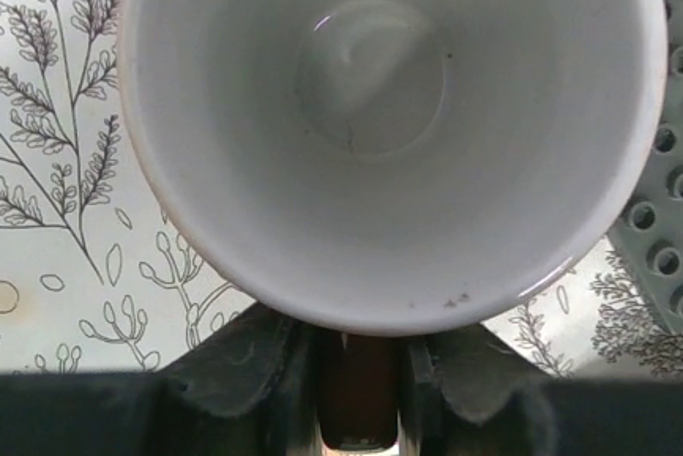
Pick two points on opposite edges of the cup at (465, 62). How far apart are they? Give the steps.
True size ≈ 6.8 cm
Edges: (120, 62), (664, 62)
Size in pixels = 664 − 120 = 544 px
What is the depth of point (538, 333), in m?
0.206
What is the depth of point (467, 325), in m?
0.094
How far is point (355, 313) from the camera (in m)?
0.087
